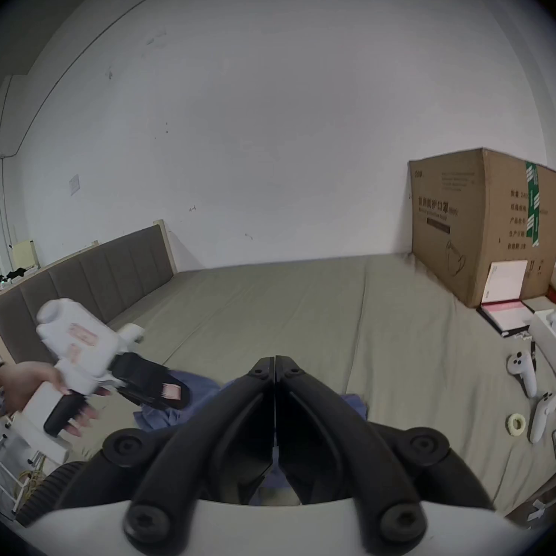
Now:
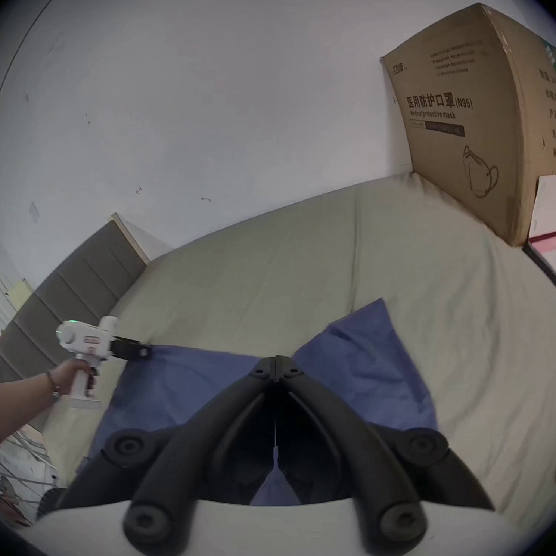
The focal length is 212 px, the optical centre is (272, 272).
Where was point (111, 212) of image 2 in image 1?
[157, 218]
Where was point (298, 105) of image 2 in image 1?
[340, 186]
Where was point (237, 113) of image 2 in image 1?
[294, 179]
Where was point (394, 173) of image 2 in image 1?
[397, 251]
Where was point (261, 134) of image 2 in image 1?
[307, 200]
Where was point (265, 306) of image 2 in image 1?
[301, 320]
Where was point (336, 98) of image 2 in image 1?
[368, 187]
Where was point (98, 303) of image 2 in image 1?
[127, 291]
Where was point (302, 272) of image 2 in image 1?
[326, 305]
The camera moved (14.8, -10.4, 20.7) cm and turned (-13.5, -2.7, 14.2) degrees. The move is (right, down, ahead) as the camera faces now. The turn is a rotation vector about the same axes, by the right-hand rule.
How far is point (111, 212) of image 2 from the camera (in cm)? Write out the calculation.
Match in image 1: (157, 218)
Lens distortion: too large to triangulate
Depth ≈ 101.2 cm
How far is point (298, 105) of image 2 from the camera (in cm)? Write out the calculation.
Match in image 1: (340, 186)
Lens distortion: too large to triangulate
Depth ≈ 63.9 cm
